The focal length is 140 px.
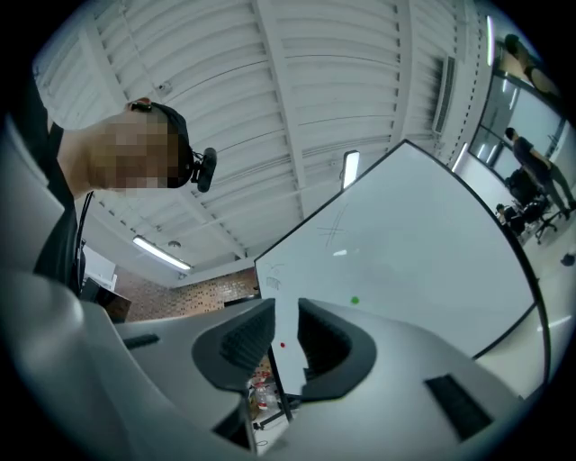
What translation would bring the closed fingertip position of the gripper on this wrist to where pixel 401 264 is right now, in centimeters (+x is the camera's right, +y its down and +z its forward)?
(41.7, 7.5, 29.0)

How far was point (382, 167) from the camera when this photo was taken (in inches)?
20.97

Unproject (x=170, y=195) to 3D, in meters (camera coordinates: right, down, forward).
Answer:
(-1.599, -0.449, 1.491)

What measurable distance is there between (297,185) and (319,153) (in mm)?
522

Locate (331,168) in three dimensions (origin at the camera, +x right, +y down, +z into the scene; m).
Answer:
(0.665, -0.908, 1.909)

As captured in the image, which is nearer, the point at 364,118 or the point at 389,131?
the point at 364,118

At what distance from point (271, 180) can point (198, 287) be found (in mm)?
2906

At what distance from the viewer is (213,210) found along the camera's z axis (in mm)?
1946

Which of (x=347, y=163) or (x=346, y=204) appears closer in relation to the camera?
(x=346, y=204)

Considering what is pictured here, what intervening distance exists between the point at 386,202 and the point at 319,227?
33.8cm

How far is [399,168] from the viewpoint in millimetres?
479

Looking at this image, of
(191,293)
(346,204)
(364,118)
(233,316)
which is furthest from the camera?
(191,293)

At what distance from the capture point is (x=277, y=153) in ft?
5.069

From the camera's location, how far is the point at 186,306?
2485 mm

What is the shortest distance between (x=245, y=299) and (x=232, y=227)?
4.134 ft

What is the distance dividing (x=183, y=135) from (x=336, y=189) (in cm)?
228.2

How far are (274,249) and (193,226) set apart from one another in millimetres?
1921

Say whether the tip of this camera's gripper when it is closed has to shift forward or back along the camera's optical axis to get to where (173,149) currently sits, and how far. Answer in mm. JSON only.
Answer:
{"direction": "forward", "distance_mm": 107}

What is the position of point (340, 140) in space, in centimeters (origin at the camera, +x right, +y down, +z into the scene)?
(71.0, -119.1, 156.8)

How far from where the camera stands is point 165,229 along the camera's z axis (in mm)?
1866

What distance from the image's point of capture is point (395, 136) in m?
1.627

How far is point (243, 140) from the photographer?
1.323 meters

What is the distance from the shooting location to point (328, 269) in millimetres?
585

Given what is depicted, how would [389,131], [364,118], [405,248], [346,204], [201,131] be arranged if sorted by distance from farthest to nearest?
[389,131] → [364,118] → [201,131] → [346,204] → [405,248]

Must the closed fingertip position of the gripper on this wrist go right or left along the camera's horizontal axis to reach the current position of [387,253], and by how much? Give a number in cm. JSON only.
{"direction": "right", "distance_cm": 38.4}

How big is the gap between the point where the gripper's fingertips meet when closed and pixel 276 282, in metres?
0.720

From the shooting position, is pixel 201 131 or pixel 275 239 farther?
pixel 275 239
